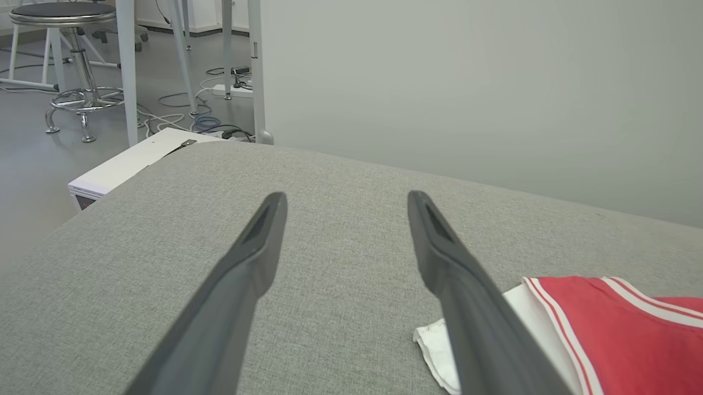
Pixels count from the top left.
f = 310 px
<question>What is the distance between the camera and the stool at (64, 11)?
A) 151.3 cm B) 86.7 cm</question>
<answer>B)</answer>
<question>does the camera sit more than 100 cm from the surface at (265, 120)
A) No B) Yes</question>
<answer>A)</answer>
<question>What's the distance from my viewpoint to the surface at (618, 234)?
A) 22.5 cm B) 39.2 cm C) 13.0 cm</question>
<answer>B)</answer>
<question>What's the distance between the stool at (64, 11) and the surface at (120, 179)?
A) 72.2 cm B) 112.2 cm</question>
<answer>A)</answer>
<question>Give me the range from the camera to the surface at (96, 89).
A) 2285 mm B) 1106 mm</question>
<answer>B)</answer>
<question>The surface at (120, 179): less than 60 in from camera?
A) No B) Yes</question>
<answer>B)</answer>
